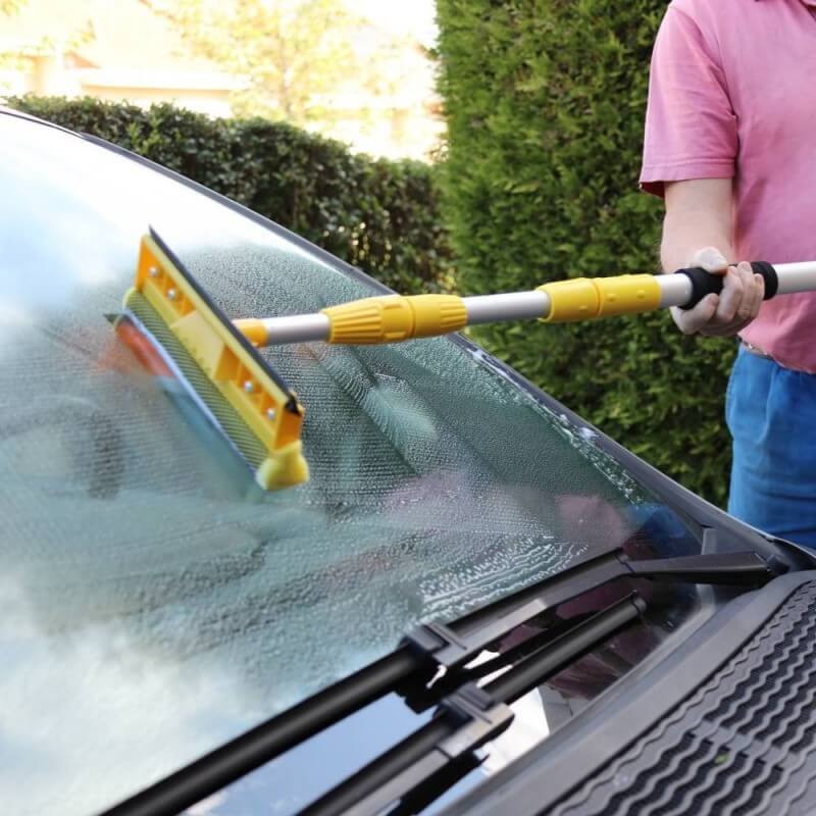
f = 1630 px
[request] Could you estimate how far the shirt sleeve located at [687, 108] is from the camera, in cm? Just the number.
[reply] 187.1
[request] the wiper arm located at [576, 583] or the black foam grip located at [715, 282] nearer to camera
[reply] wiper arm
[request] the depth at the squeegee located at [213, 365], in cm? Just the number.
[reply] 135.8
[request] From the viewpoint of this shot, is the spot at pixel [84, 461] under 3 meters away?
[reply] yes
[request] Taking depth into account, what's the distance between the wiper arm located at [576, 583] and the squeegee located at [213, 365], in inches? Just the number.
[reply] 15.3
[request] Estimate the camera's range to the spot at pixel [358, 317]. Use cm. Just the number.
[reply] 145.4
